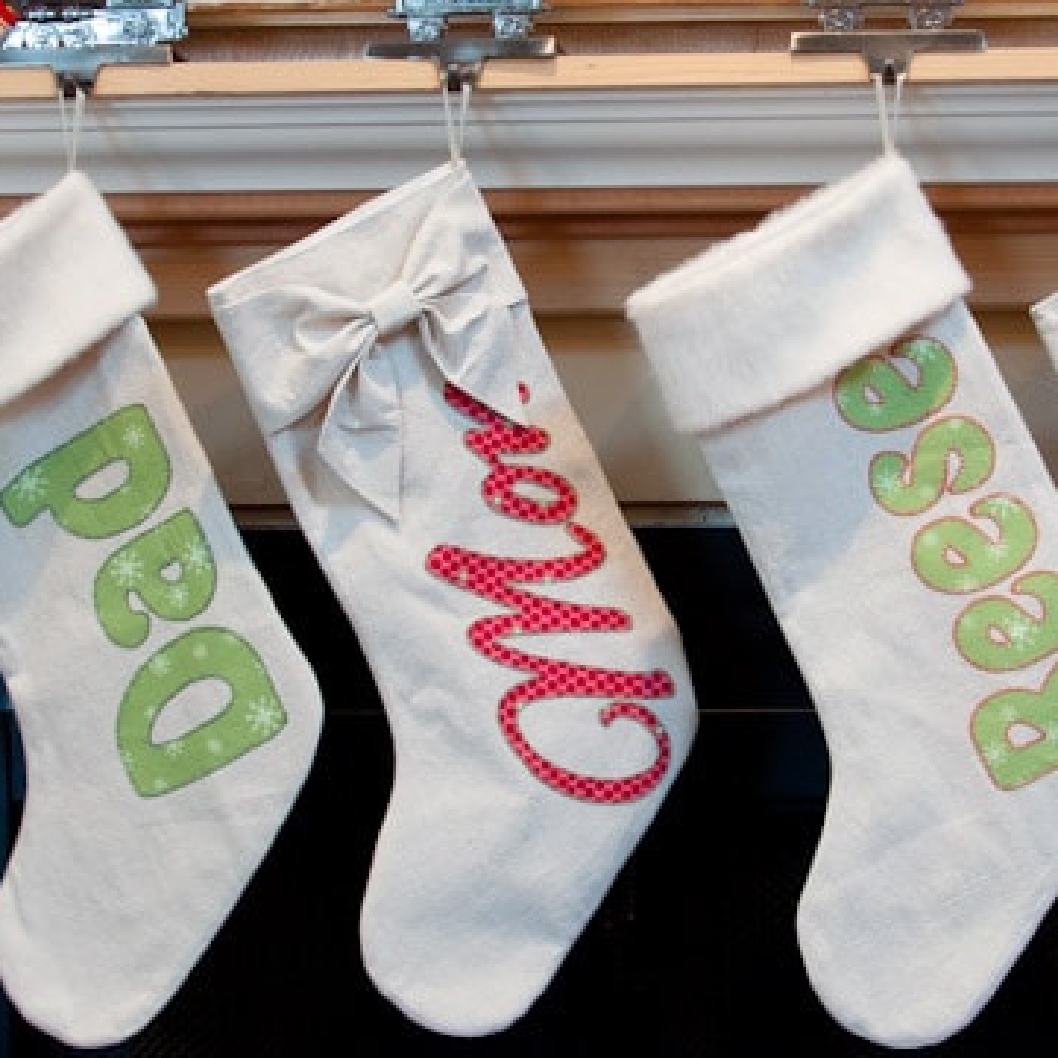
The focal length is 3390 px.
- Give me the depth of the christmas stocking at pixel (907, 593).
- ~1.94 m
